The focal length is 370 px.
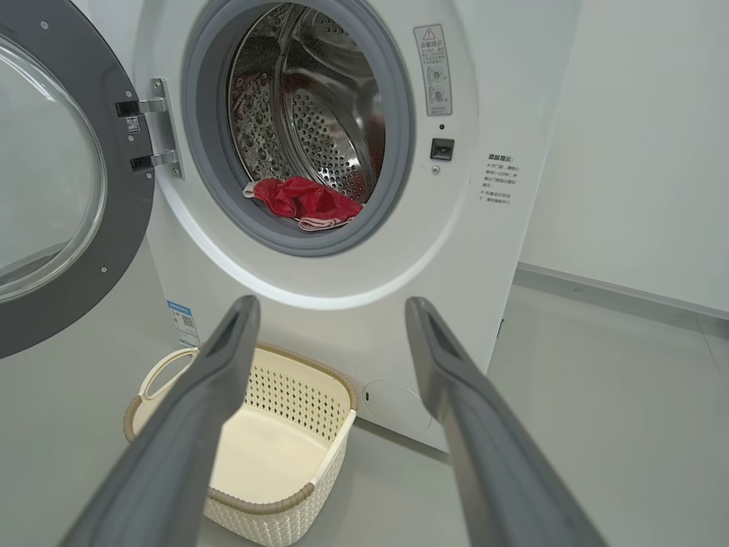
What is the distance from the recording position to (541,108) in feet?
1.120

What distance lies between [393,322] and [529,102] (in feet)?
0.905

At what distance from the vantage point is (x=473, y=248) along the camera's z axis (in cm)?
41.5

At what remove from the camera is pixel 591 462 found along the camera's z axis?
0.614m

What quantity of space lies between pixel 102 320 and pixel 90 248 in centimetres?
50.0

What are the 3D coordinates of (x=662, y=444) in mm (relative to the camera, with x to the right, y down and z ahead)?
(498, 287, 655)

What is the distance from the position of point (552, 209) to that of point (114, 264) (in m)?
0.894

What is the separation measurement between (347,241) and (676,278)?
0.807 m

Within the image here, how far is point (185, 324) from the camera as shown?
68.3 cm

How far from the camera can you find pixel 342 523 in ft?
1.599

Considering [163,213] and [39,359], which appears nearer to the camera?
[163,213]

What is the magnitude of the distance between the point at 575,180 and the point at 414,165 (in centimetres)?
61.3

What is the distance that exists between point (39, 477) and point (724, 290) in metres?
1.333

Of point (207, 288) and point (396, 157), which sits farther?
point (207, 288)

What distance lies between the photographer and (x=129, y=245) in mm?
493

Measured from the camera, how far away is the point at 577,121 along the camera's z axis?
2.708 ft

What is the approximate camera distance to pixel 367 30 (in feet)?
1.220

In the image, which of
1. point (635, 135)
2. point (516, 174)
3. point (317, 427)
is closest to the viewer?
point (516, 174)

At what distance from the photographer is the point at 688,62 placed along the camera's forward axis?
28.24 inches

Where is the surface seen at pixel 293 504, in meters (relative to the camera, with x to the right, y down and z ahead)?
(-0.078, 0.255, 0.393)

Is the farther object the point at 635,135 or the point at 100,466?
the point at 635,135

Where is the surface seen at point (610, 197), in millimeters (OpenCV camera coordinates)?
(516, -159, 863)

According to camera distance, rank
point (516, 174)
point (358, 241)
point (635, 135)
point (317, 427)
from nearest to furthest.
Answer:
1. point (516, 174)
2. point (358, 241)
3. point (317, 427)
4. point (635, 135)
